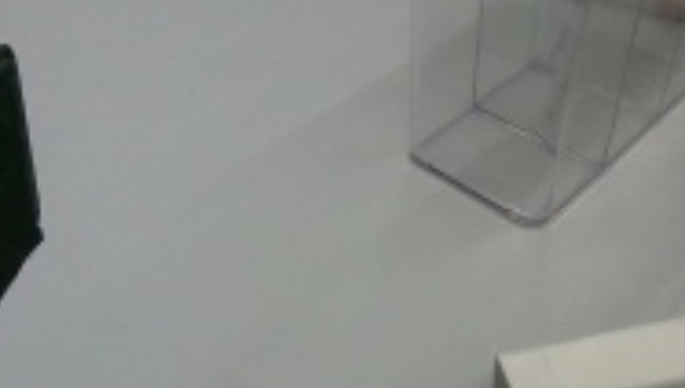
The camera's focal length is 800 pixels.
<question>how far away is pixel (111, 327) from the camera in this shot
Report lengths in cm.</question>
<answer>25.0 centimetres.</answer>
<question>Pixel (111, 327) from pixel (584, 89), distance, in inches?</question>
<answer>6.4 inches.</answer>
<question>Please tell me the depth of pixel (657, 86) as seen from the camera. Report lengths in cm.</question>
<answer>29.2 centimetres.</answer>
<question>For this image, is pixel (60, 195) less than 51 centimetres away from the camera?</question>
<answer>Yep.</answer>
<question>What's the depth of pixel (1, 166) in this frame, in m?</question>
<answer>0.085 metres.</answer>
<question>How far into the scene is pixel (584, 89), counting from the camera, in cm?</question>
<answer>24.0 centimetres.</answer>
